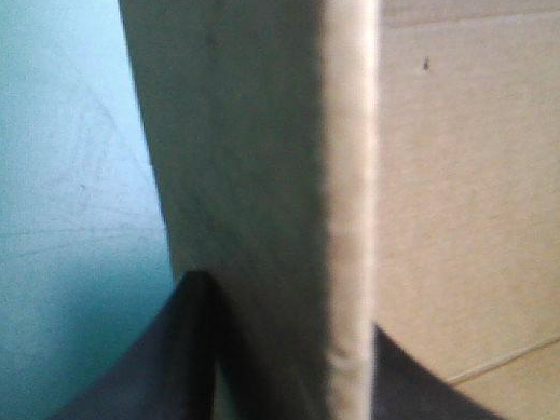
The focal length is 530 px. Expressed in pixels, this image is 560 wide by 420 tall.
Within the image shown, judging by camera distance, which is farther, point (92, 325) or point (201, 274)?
point (92, 325)

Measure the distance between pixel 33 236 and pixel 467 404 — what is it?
24.2cm

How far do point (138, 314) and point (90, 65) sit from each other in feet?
0.475

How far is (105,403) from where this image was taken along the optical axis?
71 mm

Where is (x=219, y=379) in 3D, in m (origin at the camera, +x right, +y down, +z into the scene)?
(-0.013, 0.037, 0.119)

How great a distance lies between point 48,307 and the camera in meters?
0.259

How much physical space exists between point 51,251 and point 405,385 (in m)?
0.232

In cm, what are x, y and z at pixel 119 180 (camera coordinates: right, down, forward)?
(-8.9, -1.6, 29.1)

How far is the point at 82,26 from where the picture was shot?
1.003 ft

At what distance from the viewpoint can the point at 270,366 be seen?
90 millimetres

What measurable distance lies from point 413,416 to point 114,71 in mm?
286

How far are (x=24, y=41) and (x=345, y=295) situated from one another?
0.285m

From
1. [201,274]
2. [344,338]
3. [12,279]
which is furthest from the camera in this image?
[12,279]

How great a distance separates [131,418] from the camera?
6.7cm

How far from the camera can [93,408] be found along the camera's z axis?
70mm

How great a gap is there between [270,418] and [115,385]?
0.106 ft

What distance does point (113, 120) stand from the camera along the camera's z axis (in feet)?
0.981

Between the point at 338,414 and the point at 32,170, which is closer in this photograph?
the point at 338,414

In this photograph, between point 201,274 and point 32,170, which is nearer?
point 201,274

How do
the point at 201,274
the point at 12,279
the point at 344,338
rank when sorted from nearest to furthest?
the point at 344,338 < the point at 201,274 < the point at 12,279

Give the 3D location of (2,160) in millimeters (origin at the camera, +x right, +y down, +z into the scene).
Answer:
(-141, -25, 266)

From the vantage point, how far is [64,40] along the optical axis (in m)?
0.298

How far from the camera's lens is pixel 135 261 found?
0.932 ft
